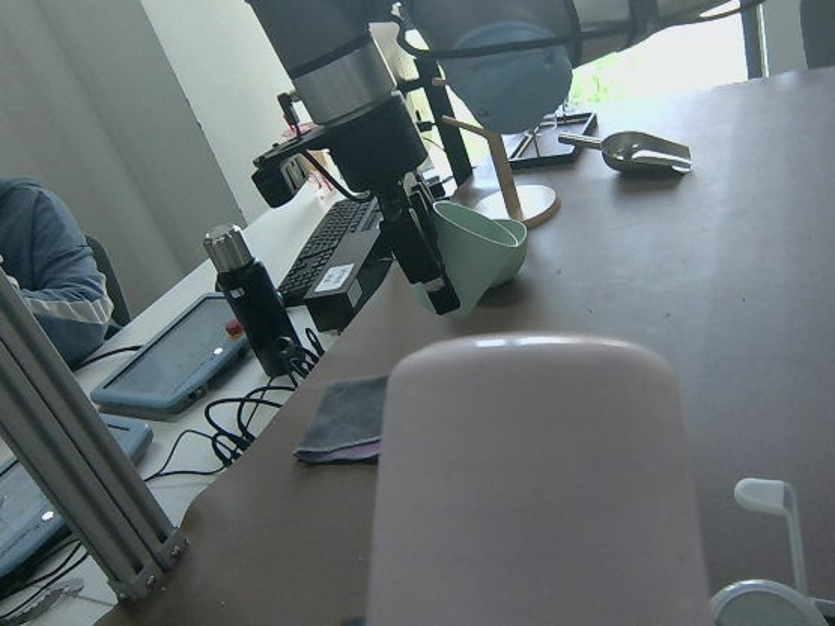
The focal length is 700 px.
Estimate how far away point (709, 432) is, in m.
0.68
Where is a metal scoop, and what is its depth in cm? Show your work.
Position in the image: (626, 151)
Edges: (624, 172), (625, 131)
Size in pixels = √((625 − 624)² + (172 − 131)²) = 41 px
Real size ≈ 7.5 cm
Depth = focal length × real size / size in pixels = 700 × 7.5 / 41 = 128.0 cm
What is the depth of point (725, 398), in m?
0.72
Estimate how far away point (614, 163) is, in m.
1.26
